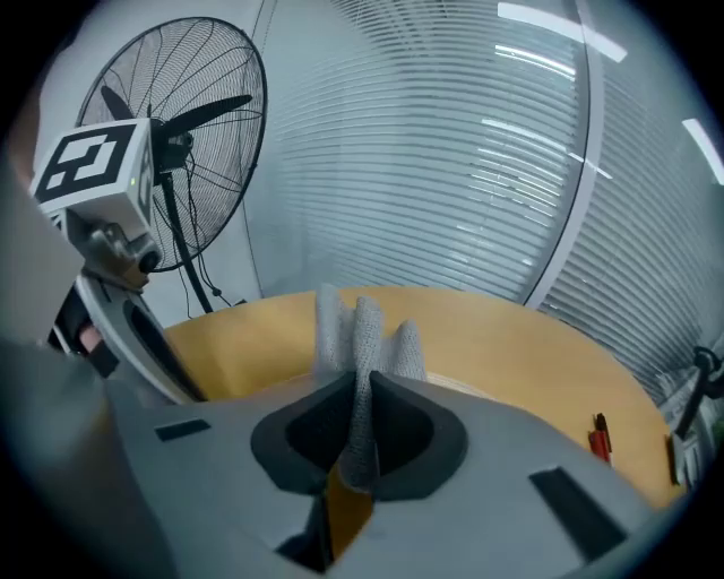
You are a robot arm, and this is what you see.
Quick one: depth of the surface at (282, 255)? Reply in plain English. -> That's 67.6 centimetres.
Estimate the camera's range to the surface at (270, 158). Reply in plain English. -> Approximately 49.0 centimetres.
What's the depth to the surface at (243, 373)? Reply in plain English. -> The depth is 10.9 centimetres.
